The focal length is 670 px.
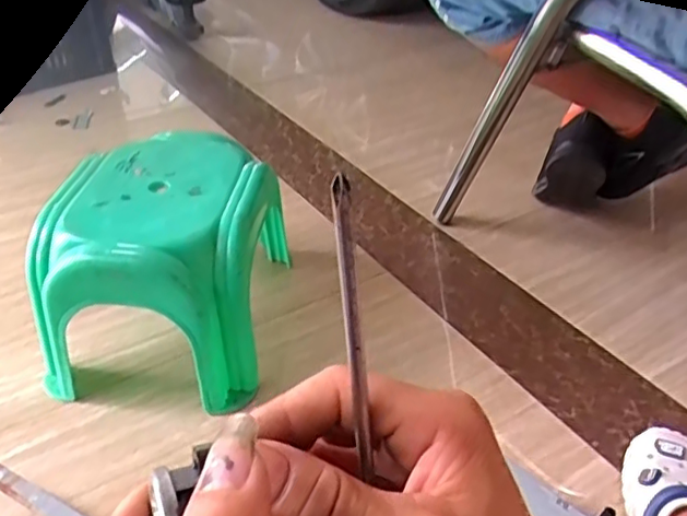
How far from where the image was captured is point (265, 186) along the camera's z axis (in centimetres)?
88.1

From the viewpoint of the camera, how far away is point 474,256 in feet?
3.464

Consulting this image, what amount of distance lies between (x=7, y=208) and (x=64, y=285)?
525 millimetres

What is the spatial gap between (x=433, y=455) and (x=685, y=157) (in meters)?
1.044

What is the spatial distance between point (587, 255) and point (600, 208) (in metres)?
0.113

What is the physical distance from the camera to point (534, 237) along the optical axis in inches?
41.93

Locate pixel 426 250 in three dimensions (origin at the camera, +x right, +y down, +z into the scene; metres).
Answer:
(0.133, -0.011, 1.074)

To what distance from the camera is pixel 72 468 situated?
768 mm

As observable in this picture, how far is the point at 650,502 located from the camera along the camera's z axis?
65.2 centimetres

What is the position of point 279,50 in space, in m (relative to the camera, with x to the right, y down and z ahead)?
(-0.184, -0.591, 1.920)

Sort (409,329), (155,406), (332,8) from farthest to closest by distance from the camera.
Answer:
(332,8) → (409,329) → (155,406)

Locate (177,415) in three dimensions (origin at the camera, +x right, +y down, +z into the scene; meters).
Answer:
(-0.204, 0.194, 0.827)

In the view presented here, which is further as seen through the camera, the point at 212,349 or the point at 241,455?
the point at 212,349

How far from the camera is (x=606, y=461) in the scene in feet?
2.589

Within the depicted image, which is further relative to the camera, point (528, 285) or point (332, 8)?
point (332, 8)

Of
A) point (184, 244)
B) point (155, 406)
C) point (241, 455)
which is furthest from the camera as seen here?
point (155, 406)

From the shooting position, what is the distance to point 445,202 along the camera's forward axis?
1070 mm

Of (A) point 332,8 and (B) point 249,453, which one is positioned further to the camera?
(A) point 332,8

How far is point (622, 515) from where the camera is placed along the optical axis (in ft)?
2.457

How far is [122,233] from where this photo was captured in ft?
2.495

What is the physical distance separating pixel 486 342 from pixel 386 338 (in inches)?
5.48

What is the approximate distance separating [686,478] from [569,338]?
10.59 inches

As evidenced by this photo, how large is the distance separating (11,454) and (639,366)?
80.0 cm
